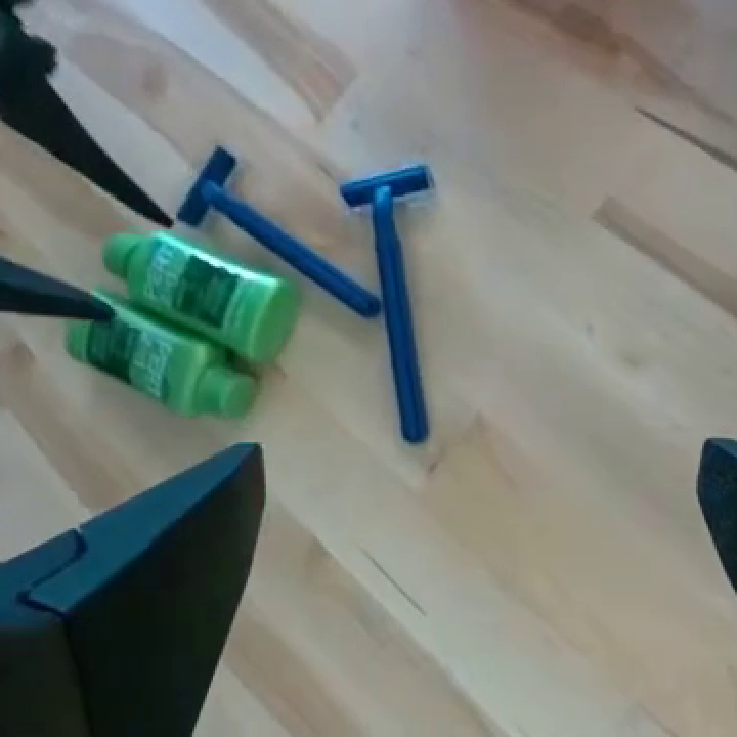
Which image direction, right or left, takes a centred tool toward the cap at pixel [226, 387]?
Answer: Left.
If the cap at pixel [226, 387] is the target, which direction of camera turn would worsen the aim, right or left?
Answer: Right.
